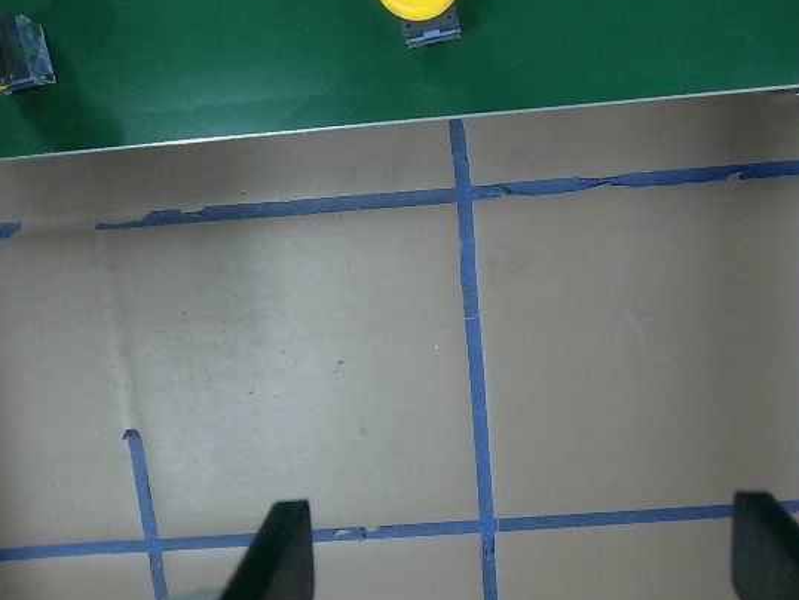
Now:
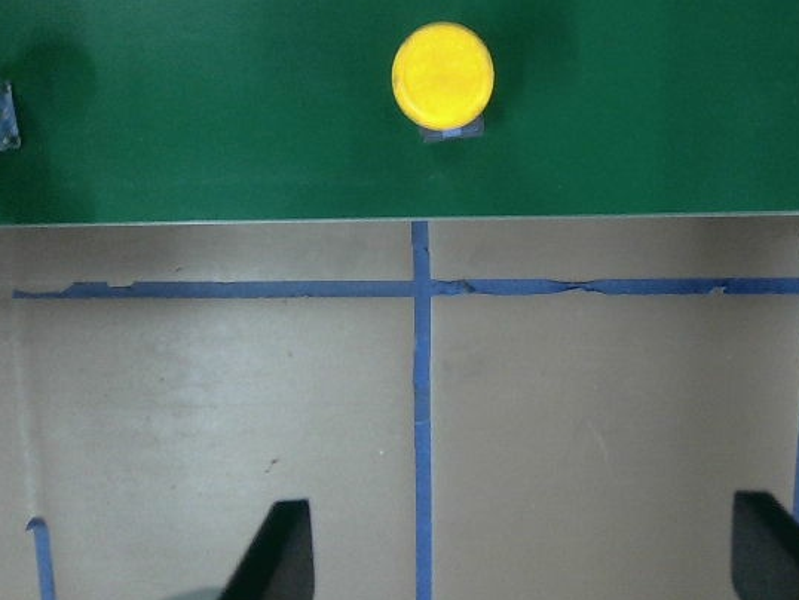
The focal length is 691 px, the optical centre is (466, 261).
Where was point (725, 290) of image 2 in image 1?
[741, 175]
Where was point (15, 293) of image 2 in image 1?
[98, 224]
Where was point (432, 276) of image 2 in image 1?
[472, 182]
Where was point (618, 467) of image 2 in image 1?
[653, 346]
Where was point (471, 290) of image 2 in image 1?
[508, 192]
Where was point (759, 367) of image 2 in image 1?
[777, 245]
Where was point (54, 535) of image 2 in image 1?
[147, 444]
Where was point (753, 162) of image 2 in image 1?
[758, 40]
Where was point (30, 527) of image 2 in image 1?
[125, 438]
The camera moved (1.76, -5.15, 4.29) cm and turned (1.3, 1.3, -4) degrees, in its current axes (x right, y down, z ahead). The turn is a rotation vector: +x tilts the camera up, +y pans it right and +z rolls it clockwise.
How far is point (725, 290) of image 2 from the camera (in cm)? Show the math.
Match in image 1: (741, 175)
Lens distortion: small
Corrected for the turn = (741, 175) rotated by (-1.3, -1.3, 4) degrees = (727, 210)
Disparity in y = 210 - 290 = -80 px
Pixels from centre = 210 - 261 = -51 px
Depth = (focal length * move down - pixels from centre * move ahead) / disparity = (691 * (-5.15) - (-51) * 4.29) / (-80) = (-3558.65 - (-218.79)) / (-80) = -3339.86 / (-80) = 41.7 cm
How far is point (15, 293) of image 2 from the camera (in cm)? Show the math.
Match in image 1: (98, 224)
Lens distortion: small
Corrected for the turn = (98, 224) rotated by (-1.3, -1.3, 4) degrees = (81, 213)
Disparity in y = 213 - 293 = -80 px
Pixels from centre = 213 - 261 = -48 px
Depth = (focal length * move down - pixels from centre * move ahead) / disparity = (691 * (-5.15) - (-48) * 4.29) / (-80) = (-3558.65 - (-205.92)) / (-80) = -3352.73 / (-80) = 41.9 cm
